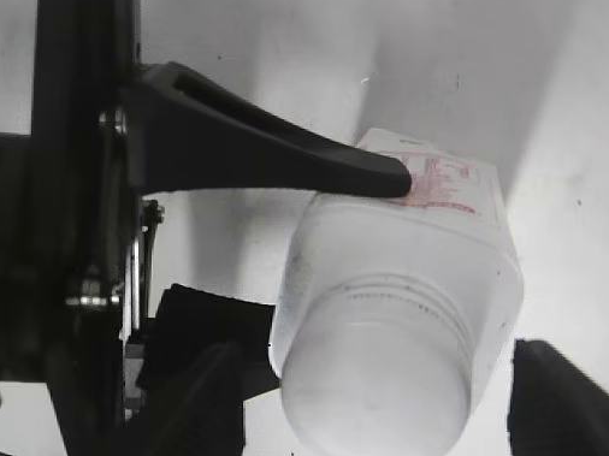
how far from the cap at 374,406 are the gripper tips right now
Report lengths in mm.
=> About 4 mm from the cap at 374,406.
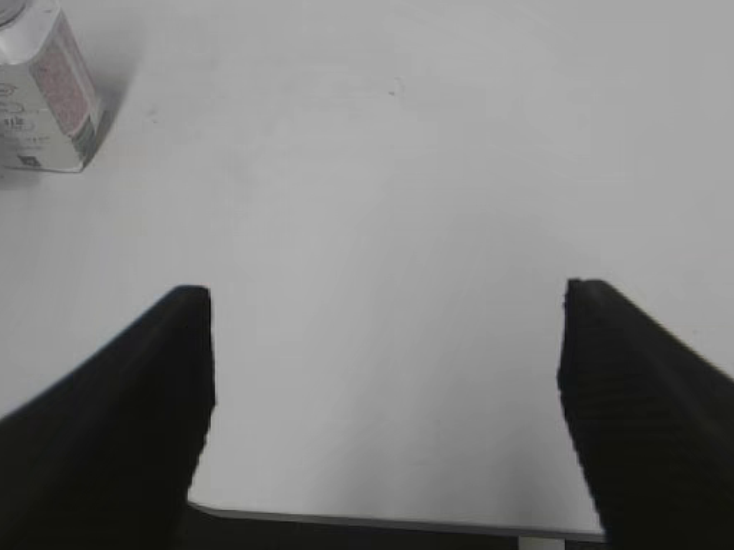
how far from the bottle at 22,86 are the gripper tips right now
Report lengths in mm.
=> About 331 mm from the bottle at 22,86.
